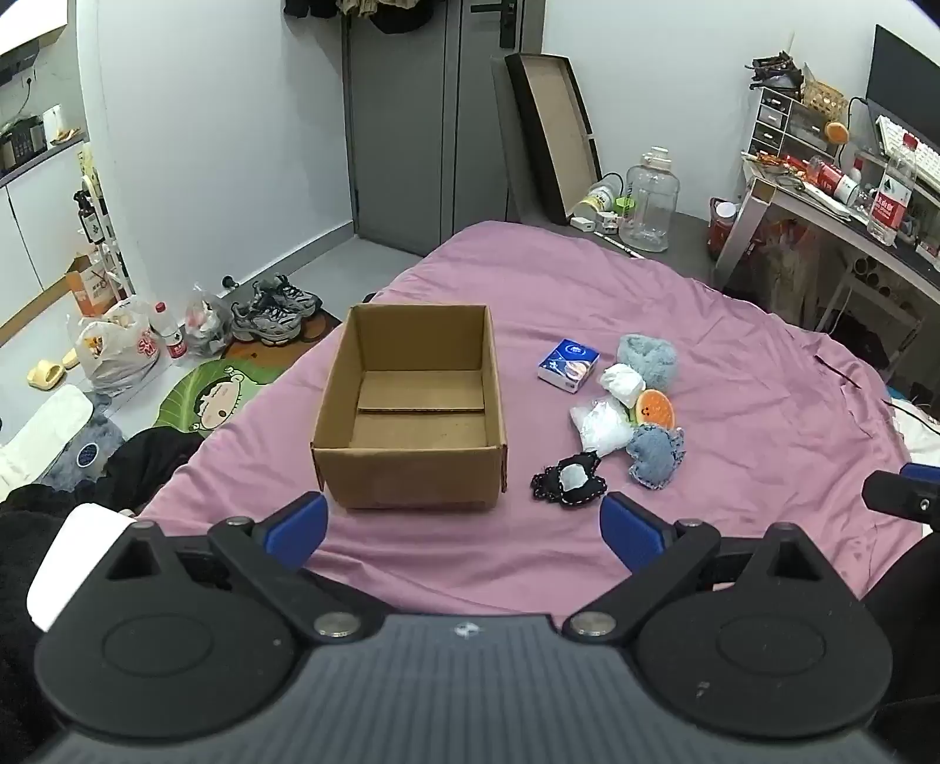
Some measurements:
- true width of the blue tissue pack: 55 millimetres
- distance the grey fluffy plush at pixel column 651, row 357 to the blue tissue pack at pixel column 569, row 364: 98 millimetres
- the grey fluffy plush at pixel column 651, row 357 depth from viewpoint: 465 millimetres
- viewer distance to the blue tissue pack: 510 millimetres
